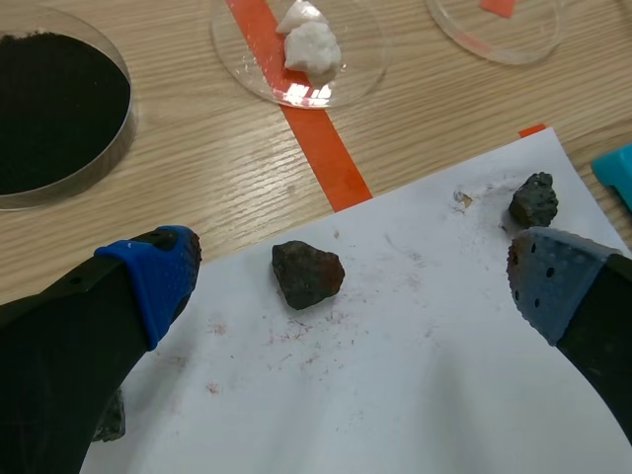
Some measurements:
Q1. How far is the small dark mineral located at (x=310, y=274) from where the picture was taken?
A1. From the lens, the small dark mineral located at (x=310, y=274) is about 142 mm away.

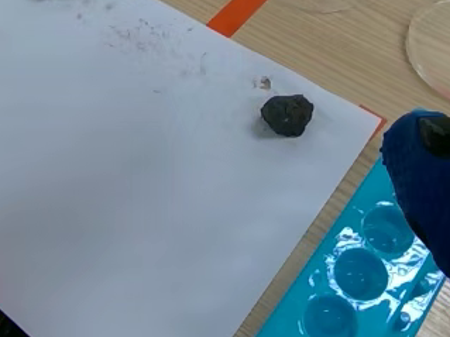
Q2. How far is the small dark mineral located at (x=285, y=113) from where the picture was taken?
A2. From the lens, the small dark mineral located at (x=285, y=113) is about 318 mm away.

